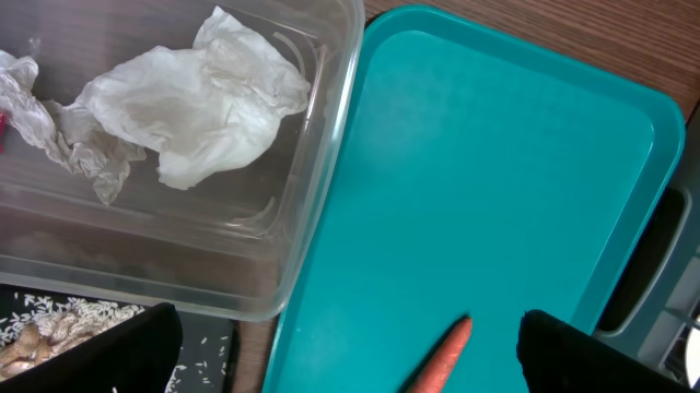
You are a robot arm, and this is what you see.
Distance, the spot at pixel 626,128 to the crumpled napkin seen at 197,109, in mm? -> Looks like 354 millimetres.
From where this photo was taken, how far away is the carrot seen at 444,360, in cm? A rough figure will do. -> The depth is 33 centimetres.
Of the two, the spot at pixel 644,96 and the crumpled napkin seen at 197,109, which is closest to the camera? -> The crumpled napkin seen at 197,109 is the nearer one.
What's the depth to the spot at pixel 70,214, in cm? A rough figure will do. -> I'd estimate 27 centimetres.
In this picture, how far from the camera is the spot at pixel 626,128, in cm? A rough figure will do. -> Approximately 31 centimetres.
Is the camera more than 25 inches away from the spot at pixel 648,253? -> no
